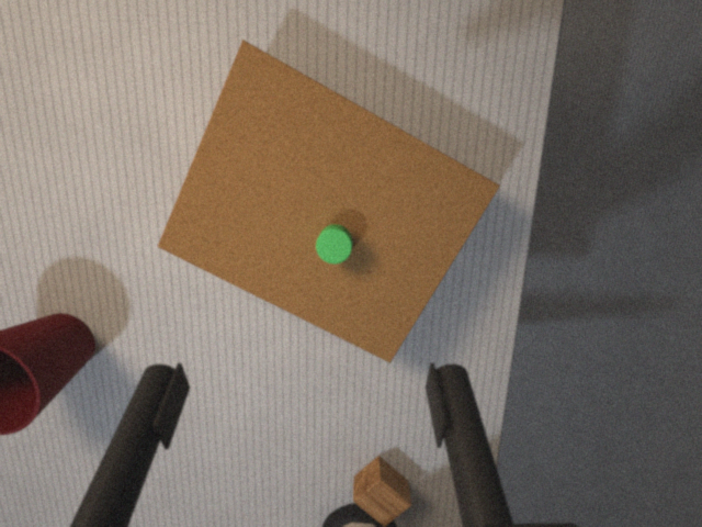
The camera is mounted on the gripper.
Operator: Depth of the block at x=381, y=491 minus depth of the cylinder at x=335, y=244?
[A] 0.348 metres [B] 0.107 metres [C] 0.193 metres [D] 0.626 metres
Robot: [B]
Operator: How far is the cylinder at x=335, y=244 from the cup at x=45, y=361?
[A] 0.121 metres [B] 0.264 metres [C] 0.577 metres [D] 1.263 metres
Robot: [B]
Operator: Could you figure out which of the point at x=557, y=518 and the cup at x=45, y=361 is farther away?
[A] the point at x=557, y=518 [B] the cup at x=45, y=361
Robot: [A]
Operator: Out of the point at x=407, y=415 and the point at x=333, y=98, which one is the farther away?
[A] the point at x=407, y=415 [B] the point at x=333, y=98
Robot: [A]
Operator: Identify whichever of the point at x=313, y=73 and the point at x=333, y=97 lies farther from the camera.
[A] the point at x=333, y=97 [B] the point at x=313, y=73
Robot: [B]
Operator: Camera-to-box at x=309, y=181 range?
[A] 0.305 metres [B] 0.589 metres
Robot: [A]
